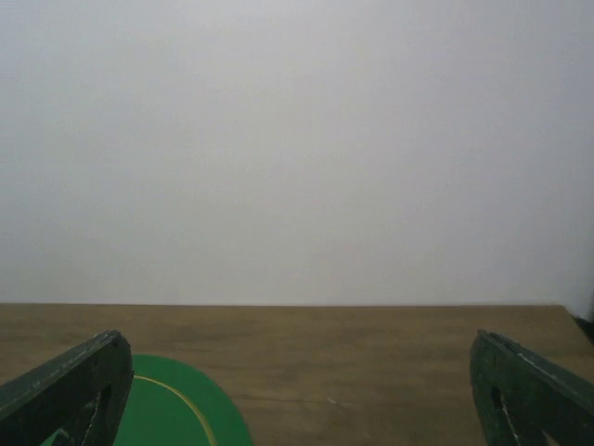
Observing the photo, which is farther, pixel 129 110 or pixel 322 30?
pixel 129 110

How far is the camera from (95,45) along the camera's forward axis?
1.422 ft

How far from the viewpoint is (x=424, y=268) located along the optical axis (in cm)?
49.9

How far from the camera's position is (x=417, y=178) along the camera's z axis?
44.2 centimetres

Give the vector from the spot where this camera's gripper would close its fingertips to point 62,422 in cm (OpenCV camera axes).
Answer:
(-4.6, 0.4, -2.7)

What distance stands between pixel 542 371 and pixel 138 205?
54.4 cm

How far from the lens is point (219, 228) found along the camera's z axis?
52.7 centimetres

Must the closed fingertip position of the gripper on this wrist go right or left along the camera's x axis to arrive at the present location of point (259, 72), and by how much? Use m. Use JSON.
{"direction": "left", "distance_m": 0.043}

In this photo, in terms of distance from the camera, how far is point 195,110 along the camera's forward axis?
1.477 ft

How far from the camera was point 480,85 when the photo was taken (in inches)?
15.05

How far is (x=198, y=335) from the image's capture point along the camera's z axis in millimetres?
531

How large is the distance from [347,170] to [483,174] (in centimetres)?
15.9

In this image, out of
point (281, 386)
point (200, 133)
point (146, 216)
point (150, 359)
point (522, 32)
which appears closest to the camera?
point (522, 32)

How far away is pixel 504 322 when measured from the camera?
1.535 feet

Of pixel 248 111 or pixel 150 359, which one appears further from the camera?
pixel 150 359

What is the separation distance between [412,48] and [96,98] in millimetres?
391

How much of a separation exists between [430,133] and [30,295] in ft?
2.441

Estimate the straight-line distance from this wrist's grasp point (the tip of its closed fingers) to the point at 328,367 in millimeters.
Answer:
381

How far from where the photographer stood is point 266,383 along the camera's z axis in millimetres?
437

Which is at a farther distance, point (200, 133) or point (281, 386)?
point (200, 133)

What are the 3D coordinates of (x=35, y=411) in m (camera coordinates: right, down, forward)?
(-0.045, 0.032, 0.062)

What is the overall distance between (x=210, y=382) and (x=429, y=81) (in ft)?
1.430

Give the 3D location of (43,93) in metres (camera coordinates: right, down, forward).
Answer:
(-0.334, -0.172, 0.475)

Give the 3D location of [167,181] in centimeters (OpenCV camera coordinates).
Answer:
(-17.9, -5.8, 50.5)

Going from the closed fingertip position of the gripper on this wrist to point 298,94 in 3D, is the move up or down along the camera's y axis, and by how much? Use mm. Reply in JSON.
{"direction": "up", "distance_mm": 184}

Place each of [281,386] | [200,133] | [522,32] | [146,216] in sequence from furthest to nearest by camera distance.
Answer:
1. [146,216]
2. [200,133]
3. [281,386]
4. [522,32]

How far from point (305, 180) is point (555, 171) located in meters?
0.290
